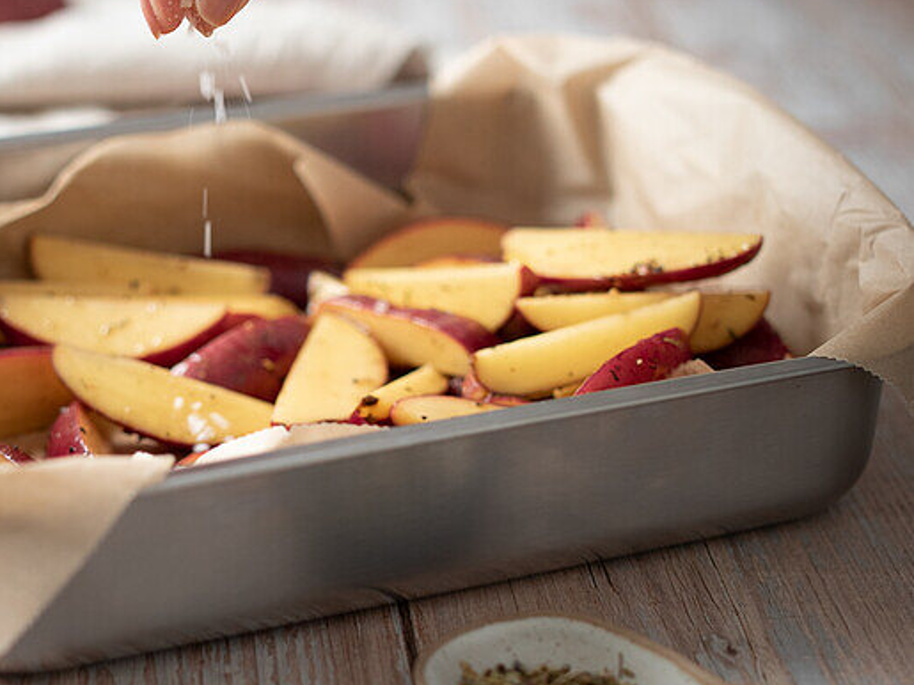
Q: Need to know the nearer one: the baking tray at x=432, y=467 or the red-skinned potato wedge at x=627, y=254.
A: The baking tray
Q: Tell me the distance between the camera and the spot at x=220, y=520. Answer in mm.
A: 563 millimetres
Q: Is it the case that the spot at x=118, y=488 is closer to the camera than the spot at x=765, y=132? Write 1 for yes and 0 for no.
A: 1
Q: Report the point-to-point distance between the spot at x=220, y=520 and the baking tray at x=432, y=467. Answer in mm.
A: 54 millimetres
Q: Does the spot at x=874, y=565 lie beyond 300 millimetres of the camera? Write 1 for yes and 0 for no.
A: 1
Q: Could you tell me how far apart the spot at x=765, y=132 and the red-skinned potato wedge at x=627, y=254 really are, in mm?
A: 62 millimetres
Q: Find the distance between the spot at x=118, y=488 and the spot at x=874, y=565. Answer in mm.
A: 210 millimetres
